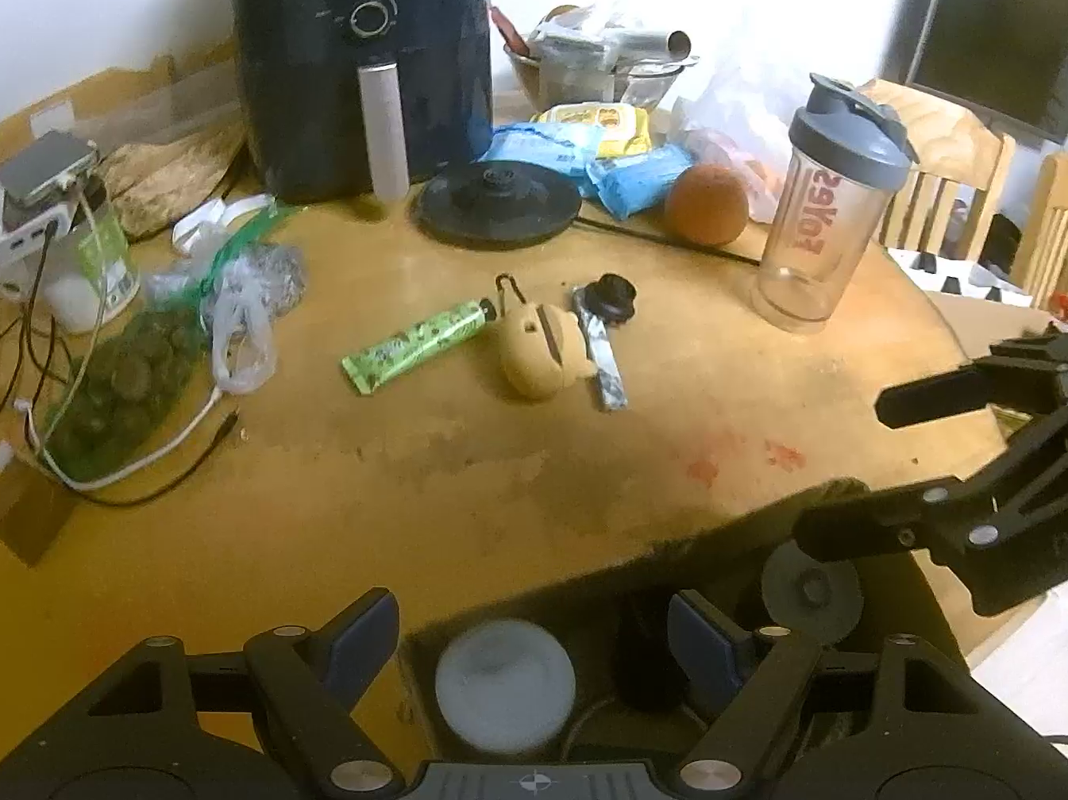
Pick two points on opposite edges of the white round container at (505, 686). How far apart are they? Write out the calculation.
Physical size ≈ 5.5 cm
Edge pixels: (434, 686), (576, 686)
Apparent size = 576 - 434 = 142 px
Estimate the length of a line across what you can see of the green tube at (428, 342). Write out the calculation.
Physical size ≈ 11.4 cm
Edge pixels: (349, 380), (495, 310)
Apparent size = √((495 - 349)² + (380 - 310)²) = 162 px
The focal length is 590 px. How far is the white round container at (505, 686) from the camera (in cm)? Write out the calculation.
Distance = focal length · physical size / apparent size = 590 · 5.5 / 142 = 22.9 cm
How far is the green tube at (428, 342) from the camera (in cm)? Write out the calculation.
Distance = focal length · physical size / apparent size = 590 · 11.4 / 162 = 41.5 cm
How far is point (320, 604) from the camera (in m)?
0.298
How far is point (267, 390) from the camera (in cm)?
38.3
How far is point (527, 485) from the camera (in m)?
0.348
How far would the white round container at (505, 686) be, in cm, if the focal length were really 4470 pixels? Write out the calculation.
Distance = focal length · physical size / apparent size = 4470 · 5.5 / 142 = 173.1 cm
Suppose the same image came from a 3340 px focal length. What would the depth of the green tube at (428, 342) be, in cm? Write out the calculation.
Distance = focal length · physical size / apparent size = 3340 · 11.4 / 162 = 235.0 cm
